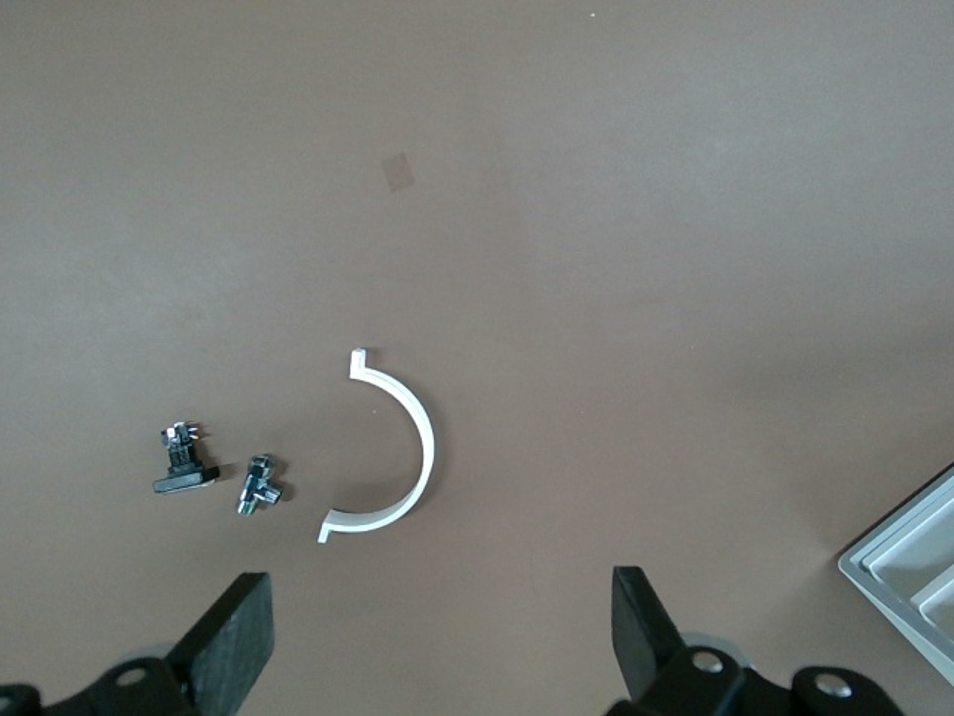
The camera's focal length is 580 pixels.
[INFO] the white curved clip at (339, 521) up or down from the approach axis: down
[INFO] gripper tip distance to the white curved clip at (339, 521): 0.44 meters
